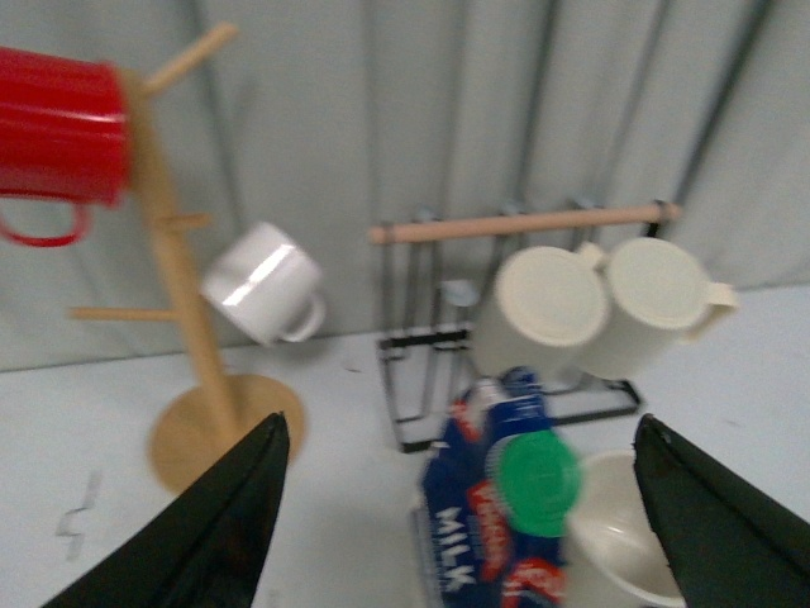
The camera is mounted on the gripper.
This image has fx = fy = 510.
The physical width of the small white mug at pixel x=262, y=286 comes out to 93 mm.
Relative to the camera, the small white mug at pixel x=262, y=286 sits at a depth of 339 mm.
Seen from the camera, the red mug at pixel x=57, y=126 lies at a depth of 212 mm.
